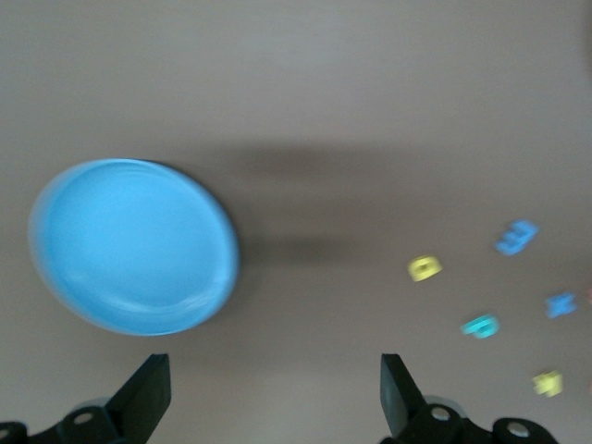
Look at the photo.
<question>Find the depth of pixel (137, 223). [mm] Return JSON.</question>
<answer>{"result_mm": 375}</answer>
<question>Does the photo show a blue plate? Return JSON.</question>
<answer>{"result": true}</answer>
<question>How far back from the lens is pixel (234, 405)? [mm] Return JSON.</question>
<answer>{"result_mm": 460}</answer>
